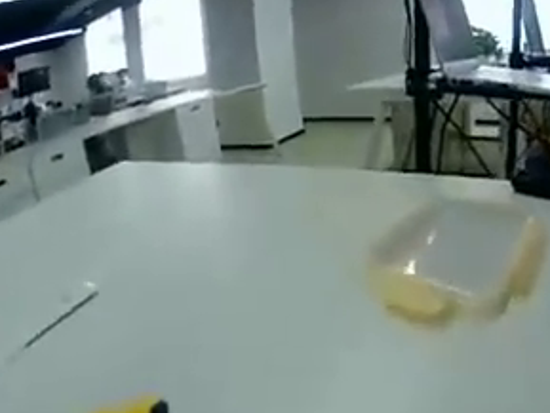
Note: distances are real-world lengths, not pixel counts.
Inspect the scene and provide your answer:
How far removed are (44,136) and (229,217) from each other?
12.864 feet

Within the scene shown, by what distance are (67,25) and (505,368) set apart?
7677 mm

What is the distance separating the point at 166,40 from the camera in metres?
5.66

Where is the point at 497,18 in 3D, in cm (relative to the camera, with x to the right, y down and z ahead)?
(224.7, -208.0, 345.4)

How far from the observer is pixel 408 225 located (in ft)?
1.45

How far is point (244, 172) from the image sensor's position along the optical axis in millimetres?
787

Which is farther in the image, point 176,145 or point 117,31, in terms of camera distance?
point 117,31

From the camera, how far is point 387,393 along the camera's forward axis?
0.24 metres

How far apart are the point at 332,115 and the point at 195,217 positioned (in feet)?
15.75

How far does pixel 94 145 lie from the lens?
130.16 inches

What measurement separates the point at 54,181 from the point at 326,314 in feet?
7.37

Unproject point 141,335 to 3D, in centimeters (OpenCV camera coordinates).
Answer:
(-13.0, 11.6, 34.6)

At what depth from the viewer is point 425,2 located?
581 mm

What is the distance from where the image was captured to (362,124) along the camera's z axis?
4716 mm

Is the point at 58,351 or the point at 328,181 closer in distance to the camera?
the point at 58,351

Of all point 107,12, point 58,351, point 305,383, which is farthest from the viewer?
point 107,12

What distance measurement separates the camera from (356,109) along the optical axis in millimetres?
4926

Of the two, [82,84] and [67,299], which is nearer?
[67,299]

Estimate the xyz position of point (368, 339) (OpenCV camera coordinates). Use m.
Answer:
(0.068, 0.103, 0.290)

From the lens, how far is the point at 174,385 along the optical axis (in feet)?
0.92

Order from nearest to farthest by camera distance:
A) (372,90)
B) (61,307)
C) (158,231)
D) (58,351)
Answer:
(58,351) < (61,307) < (158,231) < (372,90)

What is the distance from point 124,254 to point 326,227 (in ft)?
0.91

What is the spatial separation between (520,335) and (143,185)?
75.9 cm
